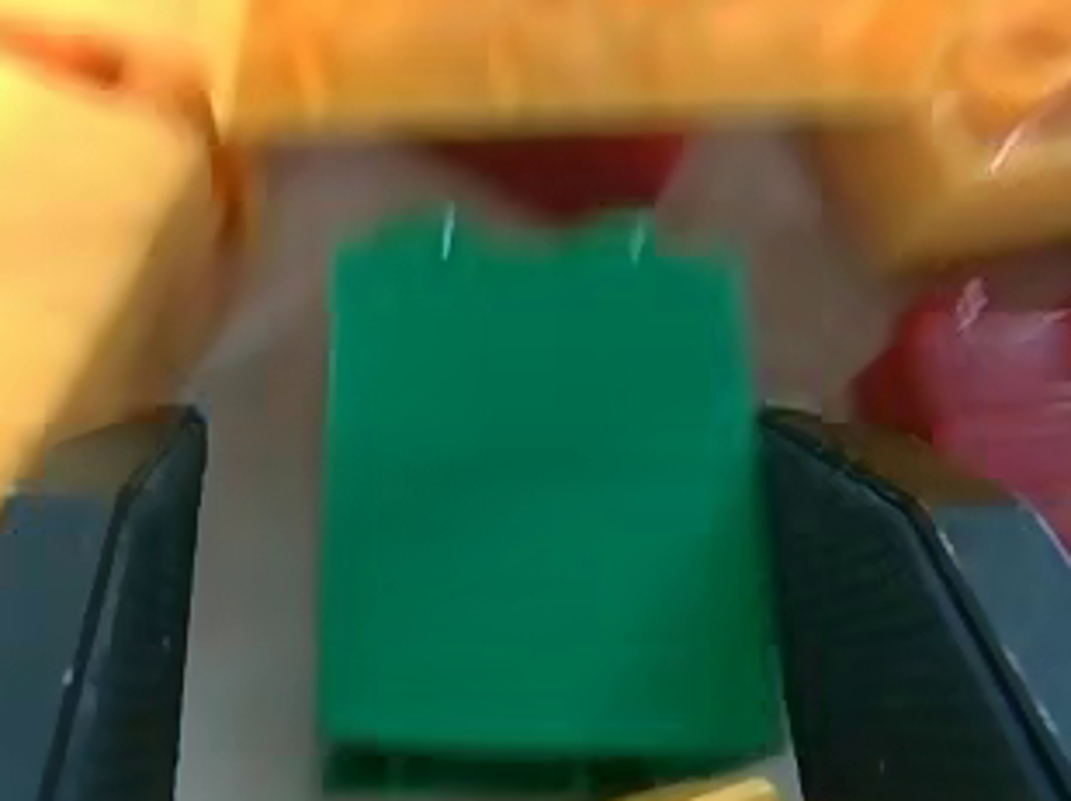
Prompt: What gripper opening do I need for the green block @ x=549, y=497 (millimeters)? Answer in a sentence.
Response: In reality, the green block @ x=549, y=497 is 32 mm wide.

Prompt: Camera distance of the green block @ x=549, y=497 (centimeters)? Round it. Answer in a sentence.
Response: Seen from the camera, the green block @ x=549, y=497 lies at a depth of 10 cm.

